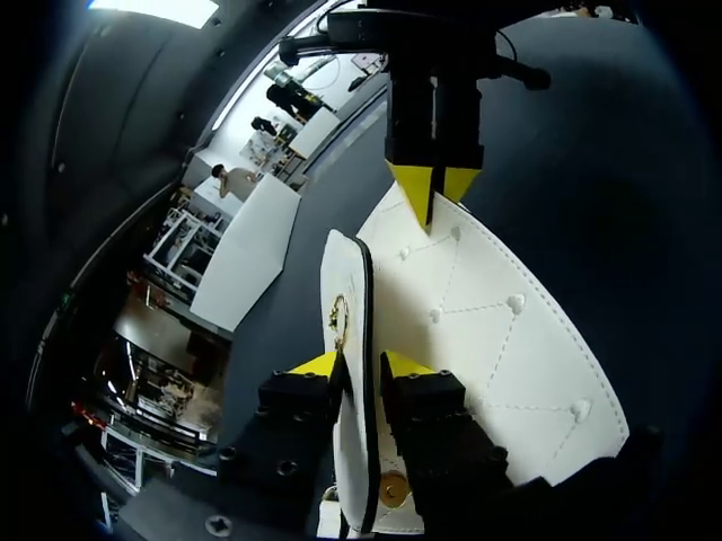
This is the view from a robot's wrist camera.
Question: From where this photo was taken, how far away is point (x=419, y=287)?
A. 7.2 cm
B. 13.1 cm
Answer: B

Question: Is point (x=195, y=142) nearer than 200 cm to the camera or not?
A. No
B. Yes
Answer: A

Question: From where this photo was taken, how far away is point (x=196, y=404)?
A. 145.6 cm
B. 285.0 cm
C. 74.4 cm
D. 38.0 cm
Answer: B

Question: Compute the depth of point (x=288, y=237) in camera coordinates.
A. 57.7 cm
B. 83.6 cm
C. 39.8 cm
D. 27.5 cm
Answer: A

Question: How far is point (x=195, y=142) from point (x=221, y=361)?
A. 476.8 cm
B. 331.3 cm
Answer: A

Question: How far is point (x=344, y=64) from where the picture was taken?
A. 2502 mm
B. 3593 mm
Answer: B

